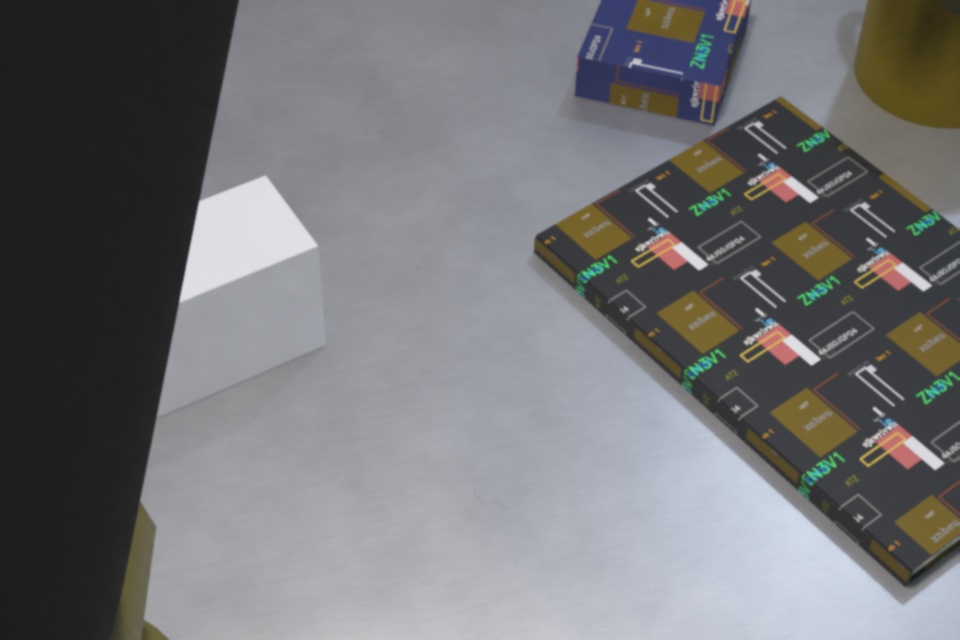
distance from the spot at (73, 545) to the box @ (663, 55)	0.503 m
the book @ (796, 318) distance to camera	0.829 m
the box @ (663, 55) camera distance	0.927 m
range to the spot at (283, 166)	0.909 m
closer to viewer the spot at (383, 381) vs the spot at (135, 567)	The spot at (135, 567)
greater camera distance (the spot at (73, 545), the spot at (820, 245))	The spot at (820, 245)
